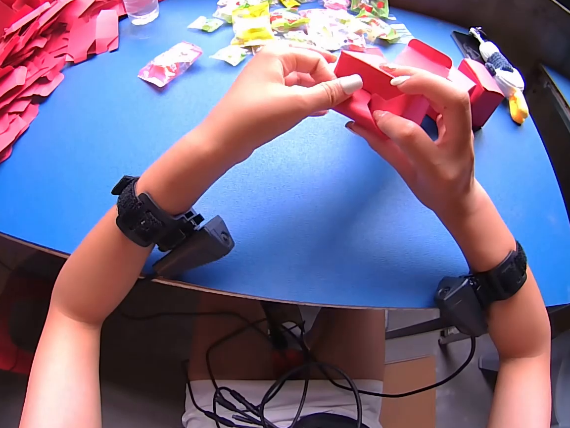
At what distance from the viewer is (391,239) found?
11.77 inches

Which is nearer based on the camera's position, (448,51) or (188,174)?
(188,174)

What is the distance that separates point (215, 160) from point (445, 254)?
251mm

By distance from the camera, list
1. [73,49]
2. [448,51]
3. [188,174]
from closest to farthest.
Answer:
[188,174] < [73,49] < [448,51]

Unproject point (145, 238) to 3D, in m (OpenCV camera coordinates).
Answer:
(-0.102, 0.020, 0.207)

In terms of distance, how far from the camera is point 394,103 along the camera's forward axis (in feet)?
0.658

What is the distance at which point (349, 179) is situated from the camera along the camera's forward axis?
0.324 meters

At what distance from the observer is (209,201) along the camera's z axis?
0.303 metres

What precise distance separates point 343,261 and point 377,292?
46 millimetres

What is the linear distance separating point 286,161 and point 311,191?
0.046 m

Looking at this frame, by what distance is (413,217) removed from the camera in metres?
0.310

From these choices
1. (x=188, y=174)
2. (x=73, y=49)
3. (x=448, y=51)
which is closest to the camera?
(x=188, y=174)

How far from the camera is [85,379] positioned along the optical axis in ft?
0.626

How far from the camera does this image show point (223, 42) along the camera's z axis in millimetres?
425

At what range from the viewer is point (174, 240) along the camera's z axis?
0.758 feet

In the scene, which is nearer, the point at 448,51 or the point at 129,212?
the point at 129,212

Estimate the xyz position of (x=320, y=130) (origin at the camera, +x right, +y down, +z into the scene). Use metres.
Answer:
(0.043, -0.099, 0.352)

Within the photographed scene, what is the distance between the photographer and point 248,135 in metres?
0.191

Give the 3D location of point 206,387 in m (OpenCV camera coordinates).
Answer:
(-0.134, 0.315, 0.473)

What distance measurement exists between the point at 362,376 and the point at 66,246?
0.520 meters

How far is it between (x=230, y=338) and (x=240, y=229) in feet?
1.032

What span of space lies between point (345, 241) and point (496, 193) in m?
0.228
